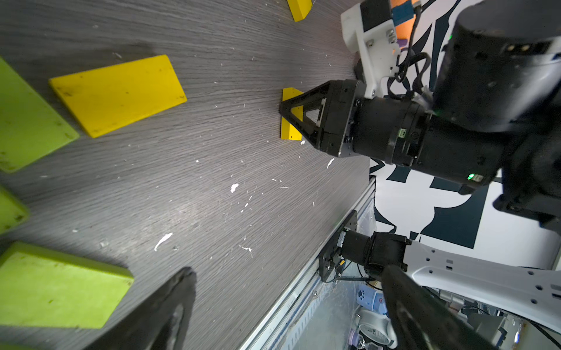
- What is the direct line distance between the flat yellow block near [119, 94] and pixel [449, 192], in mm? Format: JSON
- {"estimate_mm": 752}
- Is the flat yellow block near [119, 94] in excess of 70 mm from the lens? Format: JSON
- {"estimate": true}
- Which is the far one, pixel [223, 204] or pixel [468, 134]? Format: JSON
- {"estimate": "pixel [223, 204]"}
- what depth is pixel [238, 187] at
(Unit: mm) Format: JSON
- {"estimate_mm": 215}
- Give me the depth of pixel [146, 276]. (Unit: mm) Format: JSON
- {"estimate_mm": 152}
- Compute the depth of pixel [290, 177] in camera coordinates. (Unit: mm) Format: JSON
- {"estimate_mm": 290}
